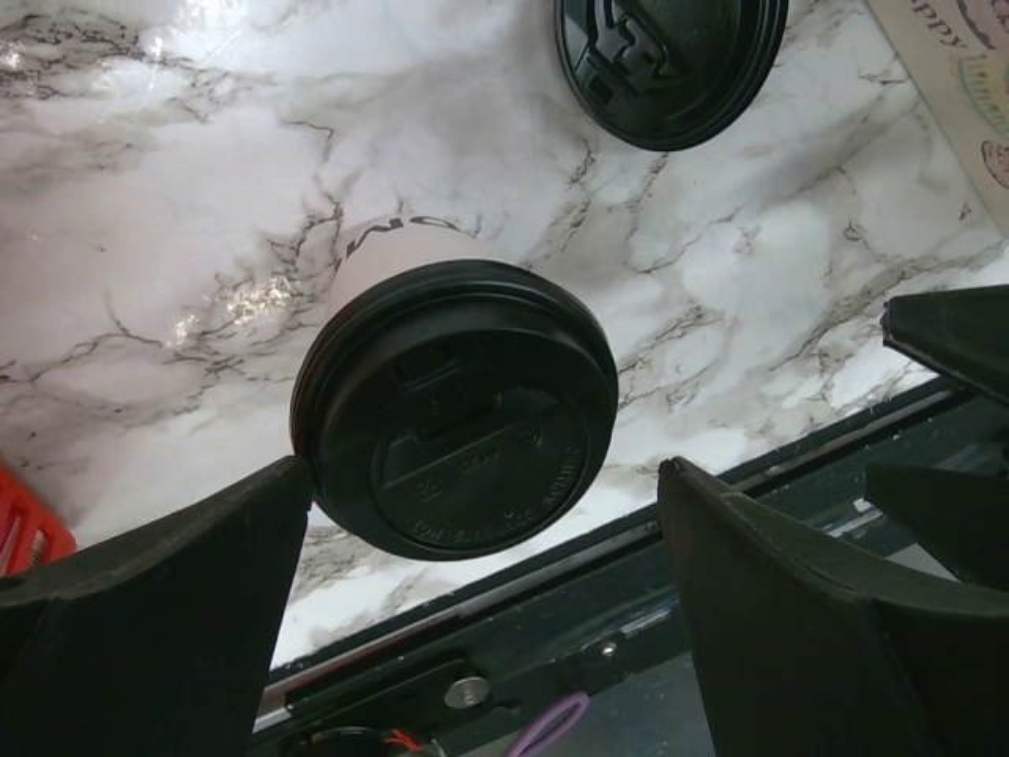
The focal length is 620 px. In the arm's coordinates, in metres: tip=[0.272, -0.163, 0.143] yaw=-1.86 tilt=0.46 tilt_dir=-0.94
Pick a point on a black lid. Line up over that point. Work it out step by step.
Black lid: pixel (453, 409)
Spot straight below the gripper: (472, 441)
Gap right in the image ≈ -0.005 m
Gap up in the image ≈ 0.011 m
Image right, in the arm's axes = (cos(yaw), sin(yaw)) = (cos(-1.86), sin(-1.86)) = (-0.285, -0.958)
Image up, in the arm's axes = (-sin(yaw), cos(yaw)) = (0.958, -0.285)
Move = gap right · image right + gap up · image up = -0.005 · (-0.285, -0.958) + 0.011 · (0.958, -0.285) = (0.012, 0.002) m
Goal = tip + move = (0.272, -0.163) + (0.012, 0.002) = (0.284, -0.161) m
Distance to move = √(0.012² + 0.002²) = 0.012 m
Lined up before moving (within 0.02 m)? 0.012 < 0.02, so yes
